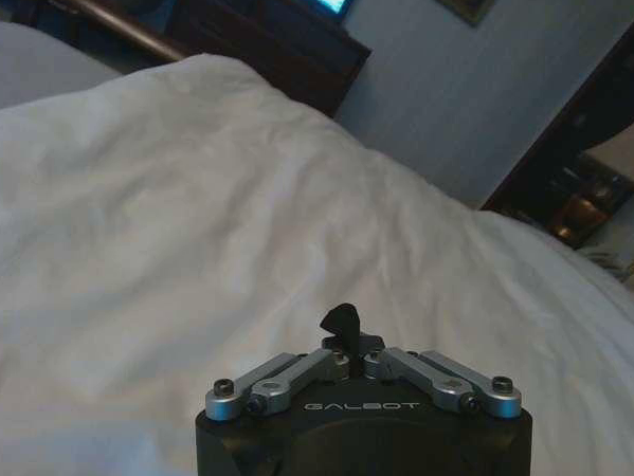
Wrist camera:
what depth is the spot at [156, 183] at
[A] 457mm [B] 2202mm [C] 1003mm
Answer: [A] 457mm
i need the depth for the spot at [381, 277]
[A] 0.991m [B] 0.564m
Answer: [B] 0.564m
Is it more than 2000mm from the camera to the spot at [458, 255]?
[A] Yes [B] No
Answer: [B] No
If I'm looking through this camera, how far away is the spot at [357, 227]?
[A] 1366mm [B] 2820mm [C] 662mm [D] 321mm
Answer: [C] 662mm
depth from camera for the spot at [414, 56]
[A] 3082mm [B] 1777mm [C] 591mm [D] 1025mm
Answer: [A] 3082mm
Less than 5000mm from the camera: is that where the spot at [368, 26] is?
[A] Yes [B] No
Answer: [A] Yes
